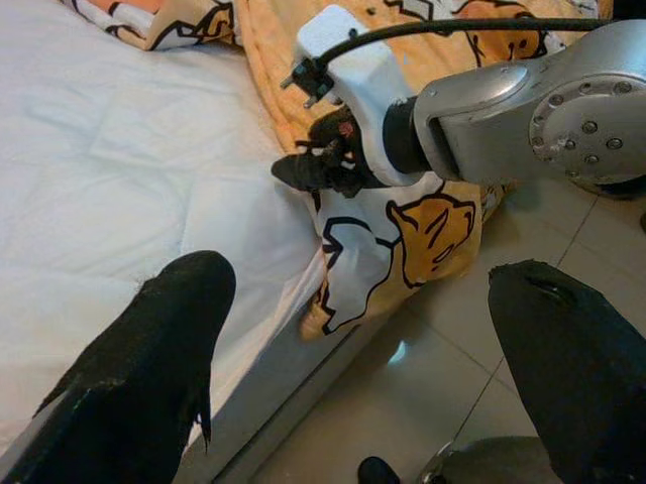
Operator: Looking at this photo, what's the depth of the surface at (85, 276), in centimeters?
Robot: 27.5 centimeters
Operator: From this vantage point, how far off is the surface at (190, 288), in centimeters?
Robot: 8.0 centimeters
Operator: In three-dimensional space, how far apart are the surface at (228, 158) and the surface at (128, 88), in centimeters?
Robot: 13.1 centimeters
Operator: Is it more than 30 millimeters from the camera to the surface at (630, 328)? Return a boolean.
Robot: True
